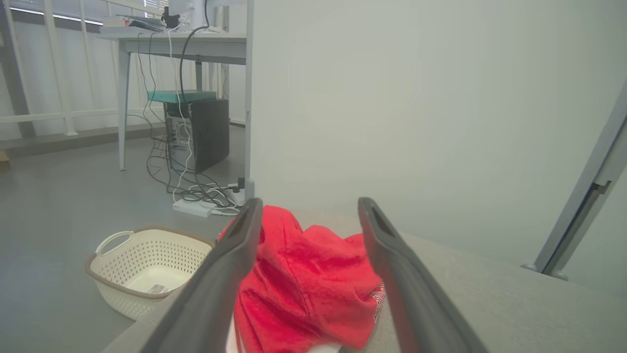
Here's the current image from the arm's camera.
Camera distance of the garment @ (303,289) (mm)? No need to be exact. Approximately 190 millimeters
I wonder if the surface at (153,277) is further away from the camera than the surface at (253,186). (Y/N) N
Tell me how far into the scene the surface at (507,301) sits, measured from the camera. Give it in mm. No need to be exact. Approximately 313 millimeters
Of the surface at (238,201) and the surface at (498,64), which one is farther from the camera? The surface at (238,201)
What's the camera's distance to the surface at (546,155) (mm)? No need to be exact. Approximately 550 millimeters
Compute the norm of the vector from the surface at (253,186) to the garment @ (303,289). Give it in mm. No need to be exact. Approximately 829 millimeters
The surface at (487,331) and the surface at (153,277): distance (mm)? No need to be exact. Approximately 904 millimeters
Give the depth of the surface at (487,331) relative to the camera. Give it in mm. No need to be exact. Approximately 265 millimeters
